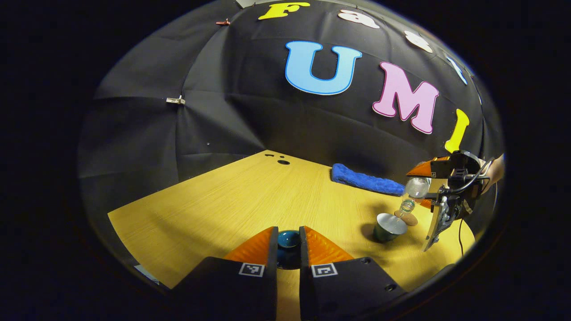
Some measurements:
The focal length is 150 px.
please estimate depth for the spot at pixel [391, 136]
Answer:
Around 508 mm
Looking from the camera, how much further away is the table @ [250, 200] than the lid @ [288, 240]?
Answer:
Around 179 mm
How much further from the lens than the spot at pixel [200, 195] is the spot at pixel [338, 110]?
Answer:
Around 287 mm
Find the depth of the spot at pixel [279, 151].
Answer:
Around 732 mm
